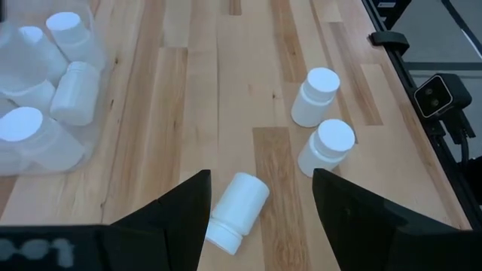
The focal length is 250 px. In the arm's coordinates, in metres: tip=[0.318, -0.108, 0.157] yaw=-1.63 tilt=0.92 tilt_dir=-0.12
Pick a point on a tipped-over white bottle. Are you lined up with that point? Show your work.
Tipped-over white bottle: at (238, 208)
Spot straight below the gripper: (242, 236)
Offset right in the picture ≈ -0.004 m
Offset up in the picture ≈ 0.024 m
Picture right, in the arm's axes = (cos(yaw), sin(yaw)) = (cos(-1.63), sin(-1.63)) = (-0.059, -0.998)
Picture up, in the arm's axes = (-sin(yaw), cos(yaw)) = (0.998, -0.059)
Move = offset right × picture right + offset up × picture up = -0.004 × (-0.059, -0.998) + 0.024 × (0.998, -0.059) = (0.024, 0.003) m
New position = tip + move = (0.318, -0.108) + (0.024, 0.003) = (0.342, -0.105) m
Distance to move = √(0.024² + 0.003²) = 0.024 m
Lined up (within 0.02 m)? 0.024 ≥ 0.02, so no
